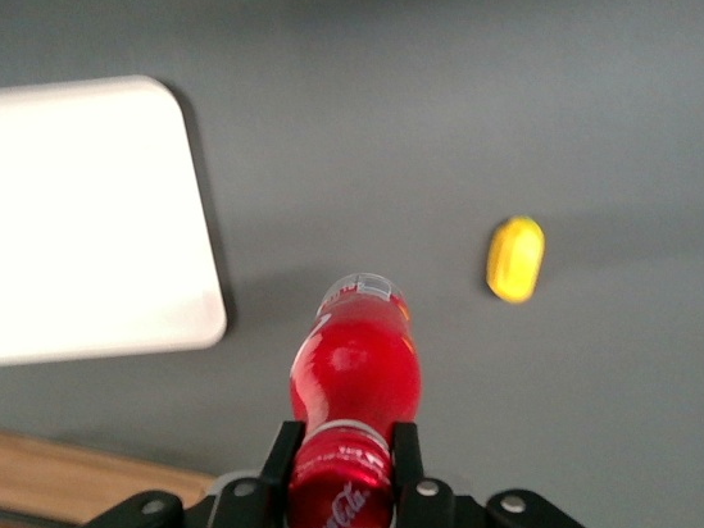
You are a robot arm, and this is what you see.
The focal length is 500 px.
**Question:** Can you tell if the bottle @ x=357, y=358 is more than 2.7 in away from the camera? Answer yes or no.
**Answer:** Yes.

**Question:** Would you say pixel x=162, y=519 lies more than 2 in from where the camera is? Answer yes or no.
**Answer:** Yes.

**Question:** So how far away from us is pixel x=585, y=181 in this picture?
**Answer:** About 18.7 in.

